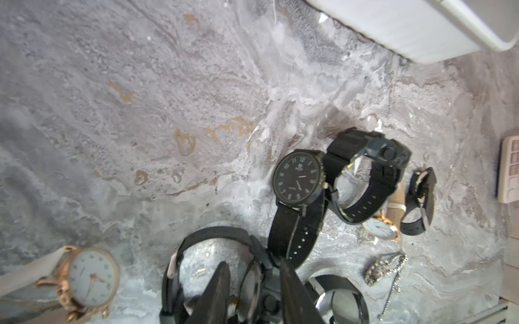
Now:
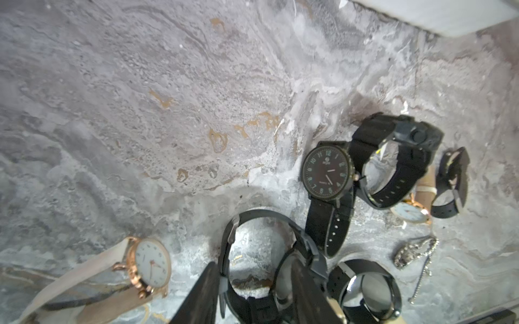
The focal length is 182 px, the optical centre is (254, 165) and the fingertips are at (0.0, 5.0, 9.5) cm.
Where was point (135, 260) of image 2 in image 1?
[67, 274]
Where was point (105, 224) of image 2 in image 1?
[39, 229]
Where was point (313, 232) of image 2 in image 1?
[276, 241]
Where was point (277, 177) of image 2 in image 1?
[248, 186]
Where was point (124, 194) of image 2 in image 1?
[67, 195]
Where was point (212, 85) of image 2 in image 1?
[182, 83]
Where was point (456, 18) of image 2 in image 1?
[425, 45]
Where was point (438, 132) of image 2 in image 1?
[406, 151]
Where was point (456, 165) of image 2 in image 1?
[424, 184]
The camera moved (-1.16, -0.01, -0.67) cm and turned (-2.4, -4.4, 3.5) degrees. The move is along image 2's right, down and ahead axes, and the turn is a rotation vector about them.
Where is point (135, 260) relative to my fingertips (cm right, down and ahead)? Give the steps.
Same point in image 1: (67, 274)
Lens distortion: small
Corrected for the turn = (67, 274) rotated by (2.4, 4.4, -3.5) degrees = (103, 267)
Disparity in x = 103 - 135 = -32 px
Pixels from centre = 103 - 254 = -151 px
Depth = (focal length * move right - pixels from centre * move ahead) / disparity = (182 * (-1.16) - (-151) * (-0.67)) / (-32) = (-211.12 - 101.17) / (-32) = -312.29 / (-32) = 9.8 cm
Right of the camera ≈ -6.4 cm
Down from the camera ≈ 4.8 cm
Offset = (right, down, depth) - fingertips = (-6.4, 4.8, 9.8) - (0.0, 5.0, 9.5) = (-6.4, -0.2, 0.3) cm
If I closed now, would that point be between the fingertips? no
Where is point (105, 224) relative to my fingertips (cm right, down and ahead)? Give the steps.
Same point in image 1: (39, 229)
Lens distortion: small
Corrected for the turn = (39, 229) rotated by (2.4, 4.4, -3.5) degrees = (76, 227)
Disparity in x = 76 - 105 = -29 px
Pixels from centre = 76 - 254 = -178 px
Depth = (focal length * move right - pixels from centre * move ahead) / disparity = (182 * (-1.16) - (-178) * (-0.67)) / (-29) = (-211.12 - 119.26) / (-29) = -330.38 / (-29) = 11.4 cm
Right of the camera ≈ -9.4 cm
Down from the camera ≈ 3.4 cm
Offset = (right, down, depth) - fingertips = (-9.4, 3.4, 11.4) - (0.0, 5.0, 9.5) = (-9.4, -1.6, 1.9) cm
If I closed now, would that point be between the fingertips? no
